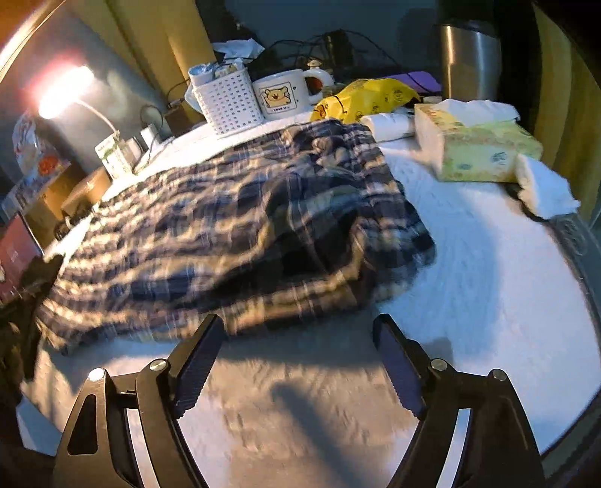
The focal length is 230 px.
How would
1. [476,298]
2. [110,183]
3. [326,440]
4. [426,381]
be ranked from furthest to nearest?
[110,183], [476,298], [326,440], [426,381]

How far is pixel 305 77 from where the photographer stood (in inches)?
13.32

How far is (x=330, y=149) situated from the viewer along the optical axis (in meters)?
0.18

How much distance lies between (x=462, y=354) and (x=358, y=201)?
0.363 feet

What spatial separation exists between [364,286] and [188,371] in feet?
0.29

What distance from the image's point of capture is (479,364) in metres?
0.09

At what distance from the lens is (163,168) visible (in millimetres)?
369

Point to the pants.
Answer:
(240, 225)

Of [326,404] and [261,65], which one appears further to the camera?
[261,65]

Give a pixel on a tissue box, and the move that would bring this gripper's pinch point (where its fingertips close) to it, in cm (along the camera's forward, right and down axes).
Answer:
(477,149), offset (1.4, 15.8, -13.1)

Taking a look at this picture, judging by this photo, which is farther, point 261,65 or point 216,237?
point 261,65

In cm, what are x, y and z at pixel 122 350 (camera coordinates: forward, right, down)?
(14.6, -15.6, 8.3)

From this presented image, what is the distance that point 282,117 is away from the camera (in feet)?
1.20

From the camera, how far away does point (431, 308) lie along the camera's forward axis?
0.387ft

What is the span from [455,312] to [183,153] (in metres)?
0.49

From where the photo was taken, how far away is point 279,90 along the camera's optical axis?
0.32 m

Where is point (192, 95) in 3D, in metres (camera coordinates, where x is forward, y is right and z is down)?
(0.319, -0.199, -0.300)

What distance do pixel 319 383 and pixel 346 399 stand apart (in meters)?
0.02

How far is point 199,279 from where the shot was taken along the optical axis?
0.15 meters
